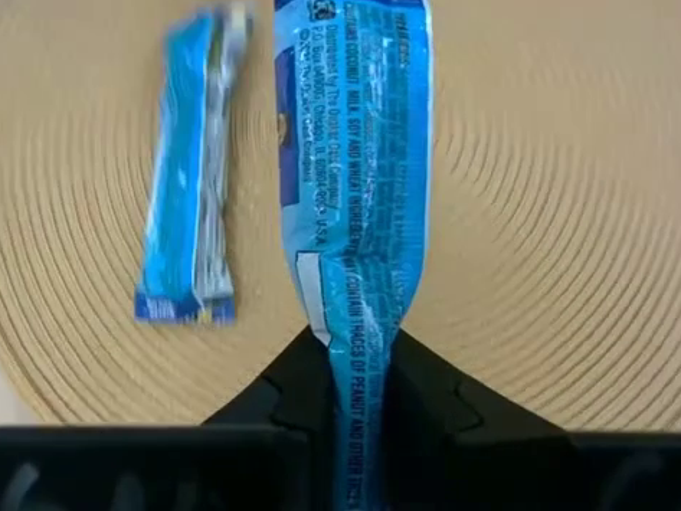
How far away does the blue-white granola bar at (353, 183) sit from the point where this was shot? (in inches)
roughly 3.4 inches
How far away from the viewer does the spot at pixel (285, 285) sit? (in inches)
roughly 7.9 inches
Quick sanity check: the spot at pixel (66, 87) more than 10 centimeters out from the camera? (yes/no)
yes
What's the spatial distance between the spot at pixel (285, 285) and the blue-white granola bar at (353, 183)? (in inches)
roughly 4.7 inches
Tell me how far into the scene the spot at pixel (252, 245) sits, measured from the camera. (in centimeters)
roughly 20.2 centimeters
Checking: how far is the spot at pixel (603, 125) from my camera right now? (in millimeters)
roughly 239 millimeters
